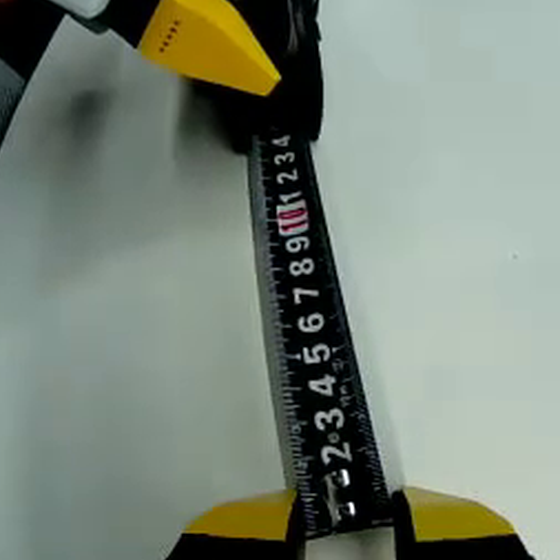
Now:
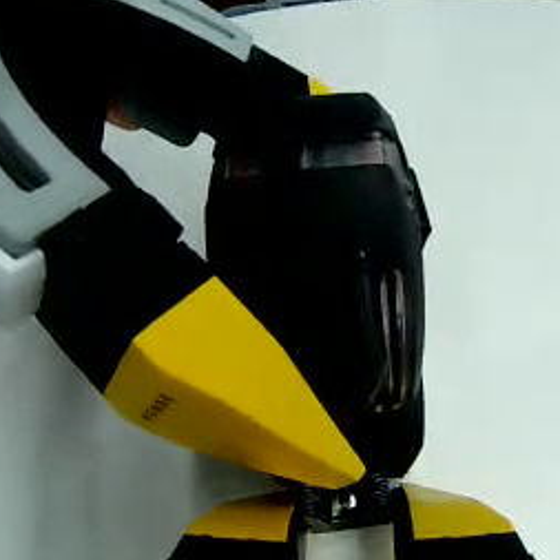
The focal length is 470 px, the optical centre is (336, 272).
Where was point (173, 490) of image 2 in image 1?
[161, 173]
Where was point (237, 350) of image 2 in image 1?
[210, 5]
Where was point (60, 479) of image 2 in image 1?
[76, 191]
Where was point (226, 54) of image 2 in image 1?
out of view
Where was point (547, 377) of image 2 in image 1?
[425, 94]
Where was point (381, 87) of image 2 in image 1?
out of view
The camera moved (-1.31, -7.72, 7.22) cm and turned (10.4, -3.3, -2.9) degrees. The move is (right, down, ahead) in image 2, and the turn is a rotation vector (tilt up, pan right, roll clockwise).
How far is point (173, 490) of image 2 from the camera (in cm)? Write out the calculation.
Same point in image 1: (161, 173)
Lens distortion: too large to triangulate
Estimated depth ≈ 12.6 cm
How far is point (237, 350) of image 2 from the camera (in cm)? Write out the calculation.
Same point in image 1: (210, 5)
Lens distortion: too large to triangulate
Estimated depth ≈ 7.6 cm
